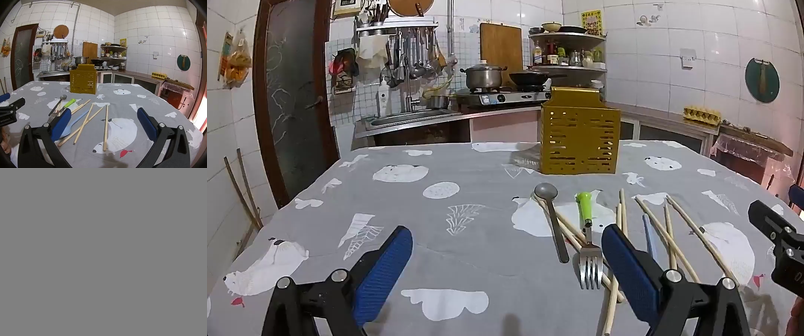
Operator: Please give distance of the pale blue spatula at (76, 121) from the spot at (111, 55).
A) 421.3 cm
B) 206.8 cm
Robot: B
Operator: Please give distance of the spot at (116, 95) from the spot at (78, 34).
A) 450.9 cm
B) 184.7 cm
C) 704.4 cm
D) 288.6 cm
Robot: B
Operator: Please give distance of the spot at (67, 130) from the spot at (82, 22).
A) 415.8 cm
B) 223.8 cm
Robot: B
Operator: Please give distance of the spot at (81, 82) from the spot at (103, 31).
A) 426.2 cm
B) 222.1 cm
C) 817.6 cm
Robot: B
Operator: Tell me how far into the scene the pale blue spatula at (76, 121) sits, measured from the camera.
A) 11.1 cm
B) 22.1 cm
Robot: B
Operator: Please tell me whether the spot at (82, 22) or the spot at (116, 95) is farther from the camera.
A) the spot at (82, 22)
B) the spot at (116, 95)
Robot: A
